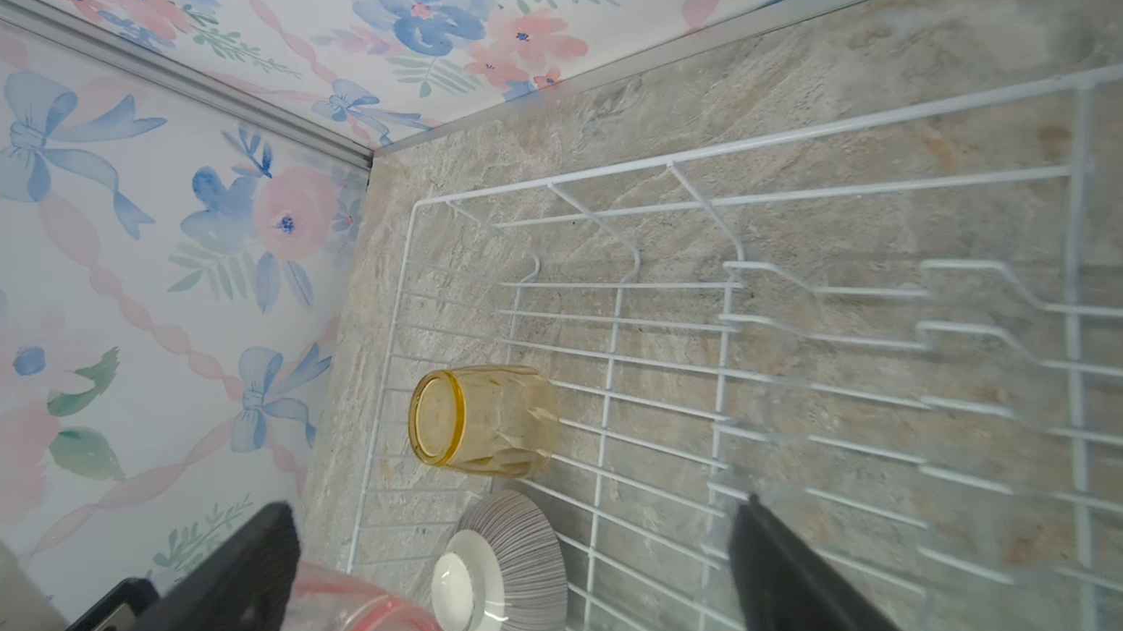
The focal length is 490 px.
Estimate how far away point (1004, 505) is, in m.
0.222
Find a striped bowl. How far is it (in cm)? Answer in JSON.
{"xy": [502, 570], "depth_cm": 33.3}
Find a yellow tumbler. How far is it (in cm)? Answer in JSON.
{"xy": [480, 420], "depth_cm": 33.7}
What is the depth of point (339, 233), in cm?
83.0
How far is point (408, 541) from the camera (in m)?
0.515
